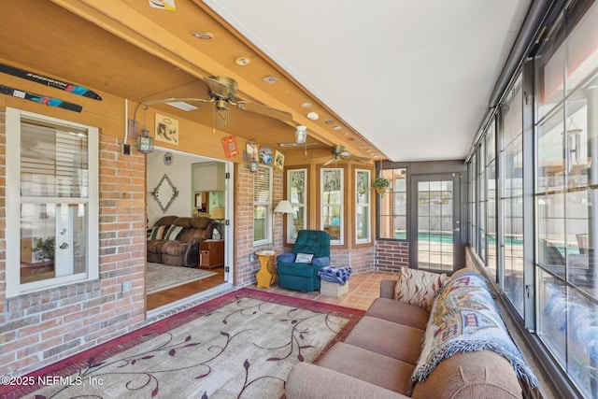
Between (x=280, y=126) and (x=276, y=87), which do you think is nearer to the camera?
(x=276, y=87)

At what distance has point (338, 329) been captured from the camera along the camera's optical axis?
9.72 ft

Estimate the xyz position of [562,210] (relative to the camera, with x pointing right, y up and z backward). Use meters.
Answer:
(1.16, -0.05, -1.21)

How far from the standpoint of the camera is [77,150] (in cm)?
257

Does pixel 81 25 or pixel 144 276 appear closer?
pixel 81 25

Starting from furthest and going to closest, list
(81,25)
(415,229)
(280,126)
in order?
(415,229) → (280,126) → (81,25)

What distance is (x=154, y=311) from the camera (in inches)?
128

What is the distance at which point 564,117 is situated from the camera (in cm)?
118

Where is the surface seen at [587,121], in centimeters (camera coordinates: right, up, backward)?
(105, 29, -100)

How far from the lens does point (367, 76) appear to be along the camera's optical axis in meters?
2.09

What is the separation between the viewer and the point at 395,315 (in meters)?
2.35

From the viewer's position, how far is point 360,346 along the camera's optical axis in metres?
1.87

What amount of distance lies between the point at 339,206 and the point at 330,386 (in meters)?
4.42

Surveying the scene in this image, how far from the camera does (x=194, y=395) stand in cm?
193

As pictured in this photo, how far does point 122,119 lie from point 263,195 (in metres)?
2.71

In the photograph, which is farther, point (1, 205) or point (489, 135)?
point (489, 135)

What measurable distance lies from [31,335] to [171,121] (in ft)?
7.82

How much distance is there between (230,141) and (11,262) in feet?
8.97

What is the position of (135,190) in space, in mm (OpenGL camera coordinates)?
(-1757, 101, -2961)

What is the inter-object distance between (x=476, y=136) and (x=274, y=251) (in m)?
3.42

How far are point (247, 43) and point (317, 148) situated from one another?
12.2 ft

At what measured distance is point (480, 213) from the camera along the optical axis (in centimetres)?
387

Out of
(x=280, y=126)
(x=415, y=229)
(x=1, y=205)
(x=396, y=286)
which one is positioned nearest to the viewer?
(x=1, y=205)
